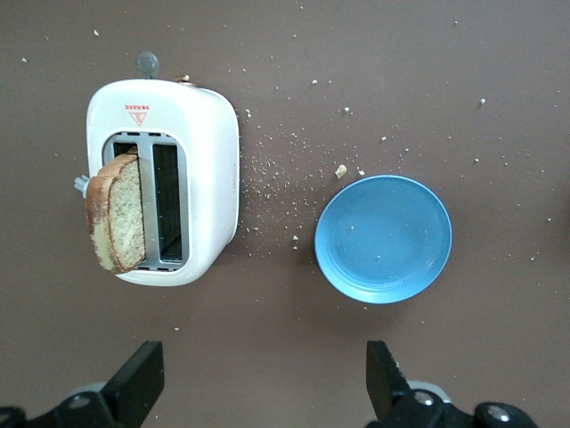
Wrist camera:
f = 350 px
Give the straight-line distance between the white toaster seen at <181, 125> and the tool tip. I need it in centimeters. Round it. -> 25cm.
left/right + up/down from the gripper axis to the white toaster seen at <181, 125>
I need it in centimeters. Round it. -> 9cm to the left and 14cm up.
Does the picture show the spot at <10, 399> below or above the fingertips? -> Below.
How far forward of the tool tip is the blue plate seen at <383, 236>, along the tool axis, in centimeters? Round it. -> 36cm.
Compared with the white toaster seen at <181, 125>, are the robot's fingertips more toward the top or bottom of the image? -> Bottom.
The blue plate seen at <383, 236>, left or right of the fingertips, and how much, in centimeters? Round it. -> 15cm to the right.
